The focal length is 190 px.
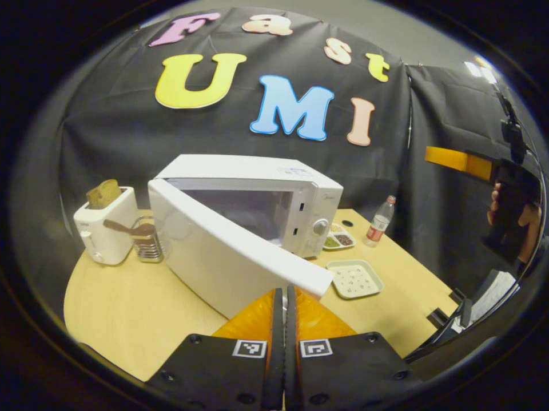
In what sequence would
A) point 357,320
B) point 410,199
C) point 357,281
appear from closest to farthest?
1. point 357,320
2. point 357,281
3. point 410,199

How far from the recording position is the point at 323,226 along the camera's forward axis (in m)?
0.47

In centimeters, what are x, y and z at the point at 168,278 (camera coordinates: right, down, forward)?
(-27.1, 20.7, 37.1)

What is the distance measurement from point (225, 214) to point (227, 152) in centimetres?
29.2

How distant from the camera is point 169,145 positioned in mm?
574

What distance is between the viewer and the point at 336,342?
5.7cm

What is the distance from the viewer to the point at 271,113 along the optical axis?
67.2 centimetres

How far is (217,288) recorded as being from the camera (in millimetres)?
236

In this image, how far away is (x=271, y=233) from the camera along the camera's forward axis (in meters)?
0.58

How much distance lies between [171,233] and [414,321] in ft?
2.03

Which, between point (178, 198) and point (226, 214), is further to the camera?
point (226, 214)

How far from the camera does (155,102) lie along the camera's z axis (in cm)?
46.9

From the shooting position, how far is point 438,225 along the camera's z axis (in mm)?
732

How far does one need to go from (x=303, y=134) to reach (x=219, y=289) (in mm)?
750

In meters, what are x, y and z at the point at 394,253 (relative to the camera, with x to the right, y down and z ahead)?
(0.493, 0.222, 0.611)

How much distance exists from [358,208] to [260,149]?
2.195ft

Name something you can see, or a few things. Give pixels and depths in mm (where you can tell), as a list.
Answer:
- small wire basket [147, 245]
- white toaster [104, 231]
- wooden table [136, 308]
- small bottle [380, 220]: 600 mm
- white microwave oven [285, 188]: 426 mm

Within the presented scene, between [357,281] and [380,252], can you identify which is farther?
[380,252]
